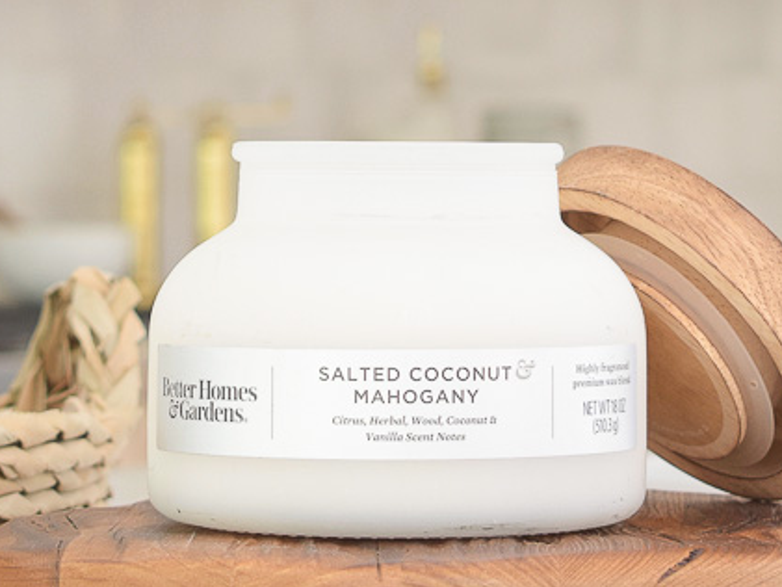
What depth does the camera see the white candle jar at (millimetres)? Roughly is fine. 854
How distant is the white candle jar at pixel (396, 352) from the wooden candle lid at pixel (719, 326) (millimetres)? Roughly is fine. 88
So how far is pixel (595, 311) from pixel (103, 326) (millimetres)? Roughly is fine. 165
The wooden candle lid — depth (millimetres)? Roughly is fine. 894
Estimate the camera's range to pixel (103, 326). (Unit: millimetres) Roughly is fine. 978
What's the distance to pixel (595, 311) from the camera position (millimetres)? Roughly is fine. 868
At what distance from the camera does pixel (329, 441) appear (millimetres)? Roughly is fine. 854
